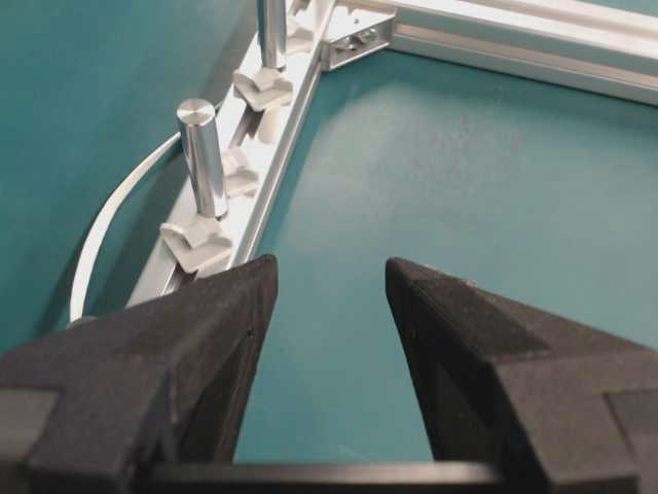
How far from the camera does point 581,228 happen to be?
286mm

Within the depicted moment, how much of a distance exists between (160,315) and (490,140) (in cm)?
24.7

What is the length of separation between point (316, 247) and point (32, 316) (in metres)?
0.116

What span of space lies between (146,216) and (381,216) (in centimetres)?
10.1

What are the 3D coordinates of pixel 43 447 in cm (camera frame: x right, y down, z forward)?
(-2.7, 2.0, 6.5)

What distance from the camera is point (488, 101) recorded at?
12.77 inches

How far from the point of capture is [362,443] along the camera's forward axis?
23.4 centimetres

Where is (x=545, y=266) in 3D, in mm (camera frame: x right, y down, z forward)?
(96, 10, 275)

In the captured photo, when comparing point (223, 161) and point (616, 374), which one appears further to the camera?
point (223, 161)

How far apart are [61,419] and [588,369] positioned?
0.192ft

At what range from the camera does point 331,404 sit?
0.241m

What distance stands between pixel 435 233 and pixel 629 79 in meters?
0.133

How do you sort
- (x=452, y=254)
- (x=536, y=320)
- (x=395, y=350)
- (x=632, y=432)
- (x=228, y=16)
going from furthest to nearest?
(x=228, y=16), (x=452, y=254), (x=395, y=350), (x=536, y=320), (x=632, y=432)

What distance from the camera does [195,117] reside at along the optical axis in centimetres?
20.5

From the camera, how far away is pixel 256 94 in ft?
0.906

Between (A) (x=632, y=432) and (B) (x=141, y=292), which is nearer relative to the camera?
(A) (x=632, y=432)

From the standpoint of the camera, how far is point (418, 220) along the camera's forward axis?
285 millimetres

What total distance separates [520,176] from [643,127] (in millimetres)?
74

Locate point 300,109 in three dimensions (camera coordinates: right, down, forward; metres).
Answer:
(-0.008, -0.061, 0.300)

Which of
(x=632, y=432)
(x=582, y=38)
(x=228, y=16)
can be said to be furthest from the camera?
(x=228, y=16)

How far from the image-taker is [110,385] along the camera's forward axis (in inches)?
2.88

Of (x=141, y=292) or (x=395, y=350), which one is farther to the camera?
(x=395, y=350)

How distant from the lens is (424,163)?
30.2 centimetres
